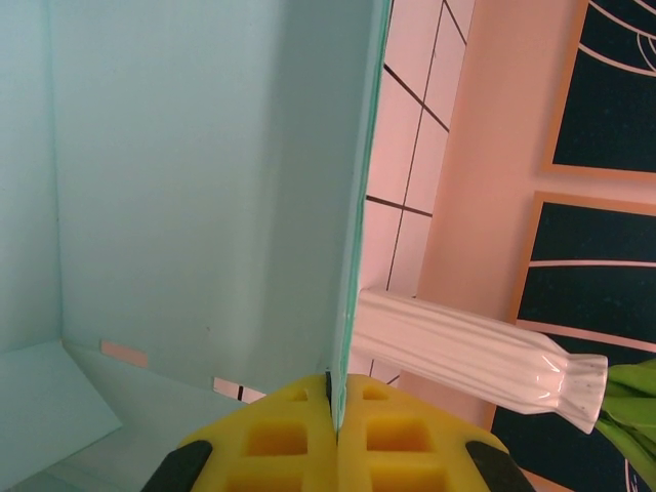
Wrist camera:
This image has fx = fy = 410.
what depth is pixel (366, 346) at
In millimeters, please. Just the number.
334

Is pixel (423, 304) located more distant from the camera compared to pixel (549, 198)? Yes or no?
No.

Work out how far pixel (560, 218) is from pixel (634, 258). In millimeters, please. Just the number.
81

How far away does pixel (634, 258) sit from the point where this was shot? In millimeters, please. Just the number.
416

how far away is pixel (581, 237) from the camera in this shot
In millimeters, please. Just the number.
439

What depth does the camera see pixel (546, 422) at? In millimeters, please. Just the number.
455

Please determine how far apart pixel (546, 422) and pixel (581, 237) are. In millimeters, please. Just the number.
213

